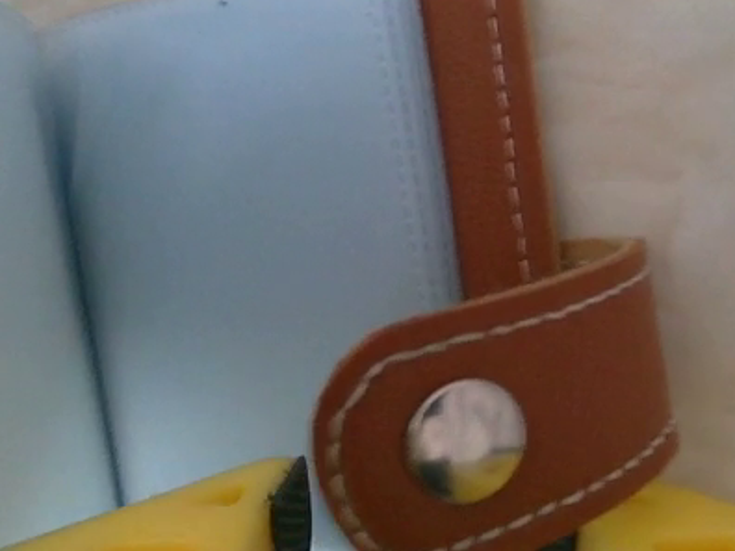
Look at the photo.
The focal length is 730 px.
how far away is point (422, 297) from the camera in this shot
No need to be exact. Say it as you would aloud.
Answer: three inches
how far away is point (667, 38) from the camera in this shot
No need to be exact. Say it as you would aloud.
Answer: three inches
how far away is point (468, 47) from the camera in this shot
No need to be exact. Say it as you would aloud.
Answer: three inches
